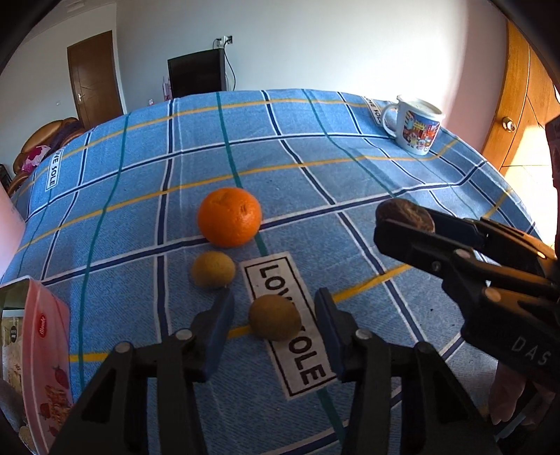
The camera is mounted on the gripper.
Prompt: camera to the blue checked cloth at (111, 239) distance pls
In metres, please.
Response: Somewhere near 0.154 m.

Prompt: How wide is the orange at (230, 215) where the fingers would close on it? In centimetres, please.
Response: Around 4.5 cm across.

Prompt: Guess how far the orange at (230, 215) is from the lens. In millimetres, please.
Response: Its depth is about 138 mm.

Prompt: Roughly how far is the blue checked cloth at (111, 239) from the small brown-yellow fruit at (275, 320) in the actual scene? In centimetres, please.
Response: It's about 16.2 cm.

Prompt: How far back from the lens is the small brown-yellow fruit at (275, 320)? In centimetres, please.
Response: Close to 10.5 cm.

